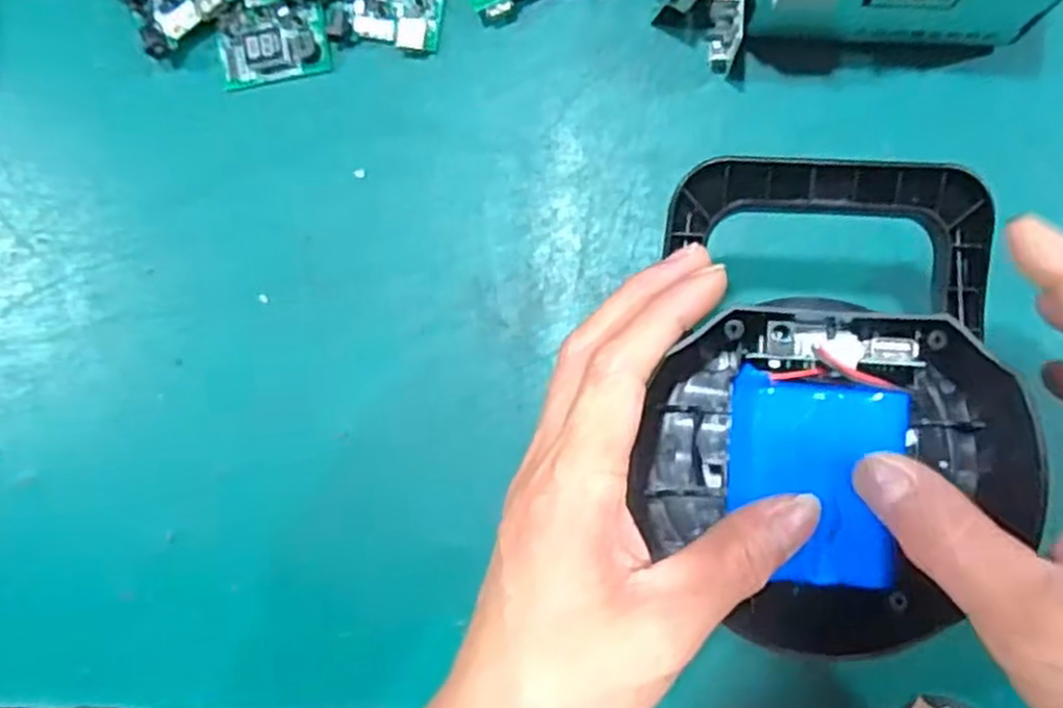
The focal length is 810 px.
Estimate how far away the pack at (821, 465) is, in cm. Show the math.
Edge pixels: (817, 380), (817, 586)
True span ≈ 6.9 cm
Span in pixels = 586 - 380 = 206 px
Depth = focal length × true span / span in pixels = 810 × 6.9 / 206 = 27.1 cm
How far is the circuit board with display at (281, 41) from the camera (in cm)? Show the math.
Edge pixels: (218, 46), (330, 46)
True span ≈ 5.5 cm
Span in pixels = 330 - 218 = 112 px
Depth = focal length × true span / span in pixels = 810 × 5.5 / 112 = 39.8 cm
